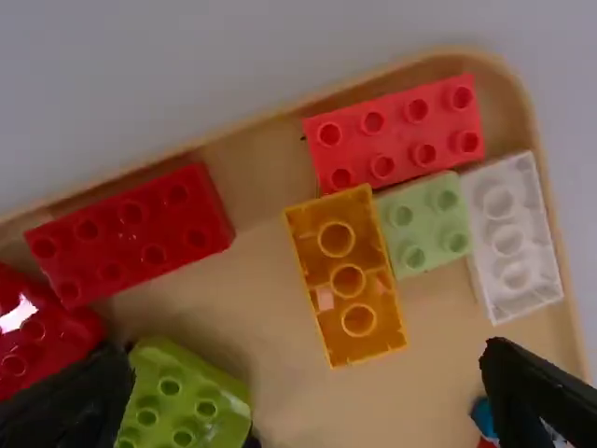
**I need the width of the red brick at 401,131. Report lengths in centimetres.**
3.3 cm, roughly.

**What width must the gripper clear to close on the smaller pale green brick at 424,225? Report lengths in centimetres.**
3.2 cm, roughly.

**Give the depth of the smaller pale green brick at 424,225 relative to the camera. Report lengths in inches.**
Maybe 5.3 in.

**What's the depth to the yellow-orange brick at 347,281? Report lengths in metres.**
Approximately 0.133 m.

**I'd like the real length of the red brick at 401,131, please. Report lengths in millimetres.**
My estimate is 65 mm.

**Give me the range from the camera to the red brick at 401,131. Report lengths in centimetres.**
Roughly 13.4 cm from the viewpoint.

